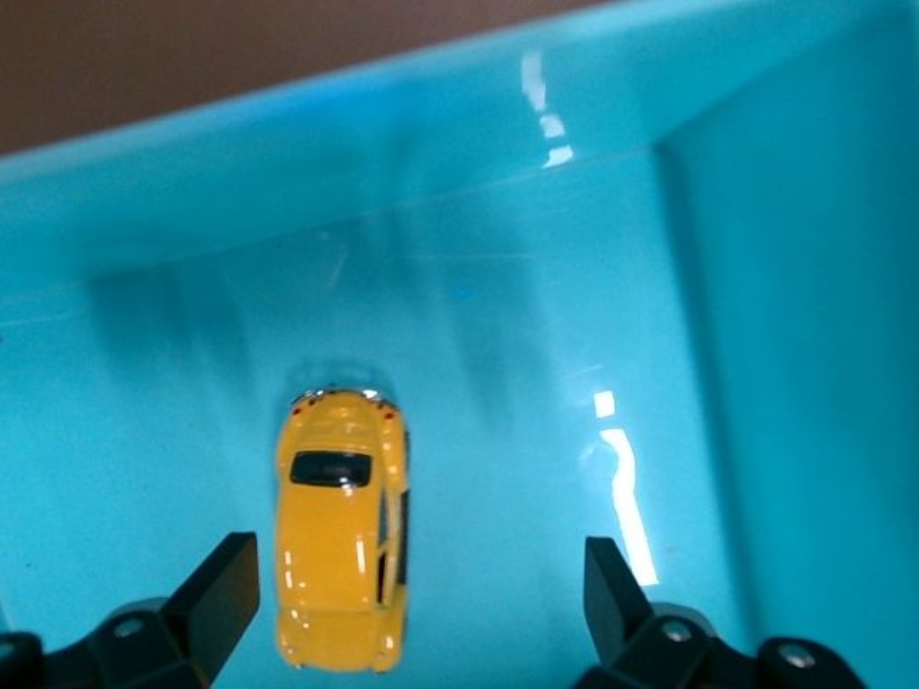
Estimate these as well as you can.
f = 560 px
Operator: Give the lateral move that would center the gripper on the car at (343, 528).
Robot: 28mm left.
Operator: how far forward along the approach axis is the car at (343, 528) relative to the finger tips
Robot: Approximately 19mm.
